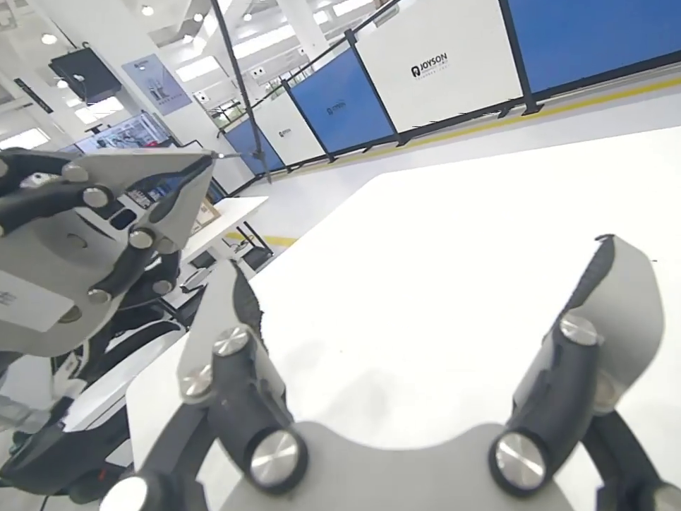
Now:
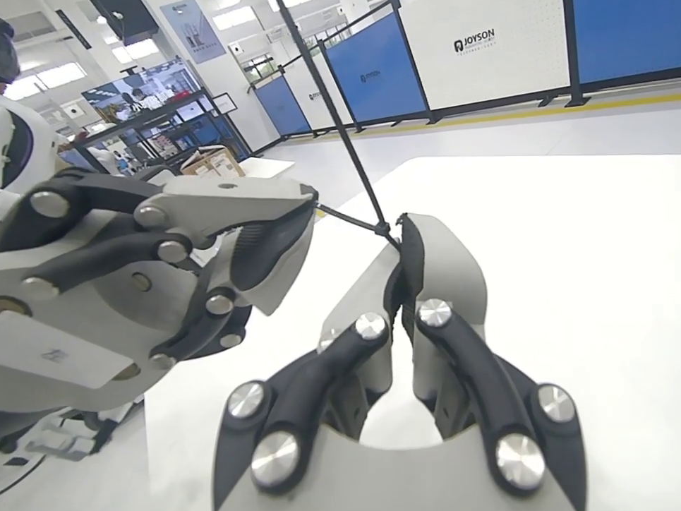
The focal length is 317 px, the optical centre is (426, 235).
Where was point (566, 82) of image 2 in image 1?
[519, 93]
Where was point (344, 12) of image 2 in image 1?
[305, 52]
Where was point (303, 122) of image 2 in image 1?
[276, 159]
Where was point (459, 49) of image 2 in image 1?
[416, 74]
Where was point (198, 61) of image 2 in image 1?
[164, 112]
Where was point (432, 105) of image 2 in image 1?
[398, 128]
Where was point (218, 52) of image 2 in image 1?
[184, 102]
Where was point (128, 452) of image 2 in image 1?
out of view
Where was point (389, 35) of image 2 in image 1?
[350, 68]
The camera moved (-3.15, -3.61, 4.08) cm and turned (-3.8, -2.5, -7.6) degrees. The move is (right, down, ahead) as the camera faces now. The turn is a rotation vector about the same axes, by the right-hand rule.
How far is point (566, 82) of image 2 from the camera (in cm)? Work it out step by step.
In image 1: (519, 93)
Lens distortion: small
Corrected for the turn = (519, 93) rotated by (3.8, 2.5, 7.6) degrees = (558, 80)
Parallax in x = 558 - 566 = -8 px, too small to triangulate
Estimated depth ≈ 193.6 cm
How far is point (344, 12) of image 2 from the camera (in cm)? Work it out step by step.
In image 1: (305, 52)
Lens distortion: small
Corrected for the turn = (305, 52) rotated by (3.8, 2.5, 7.6) degrees = (343, 12)
Parallax in x = 343 - 344 = -1 px, too small to triangulate
Estimated depth ≈ 472.3 cm
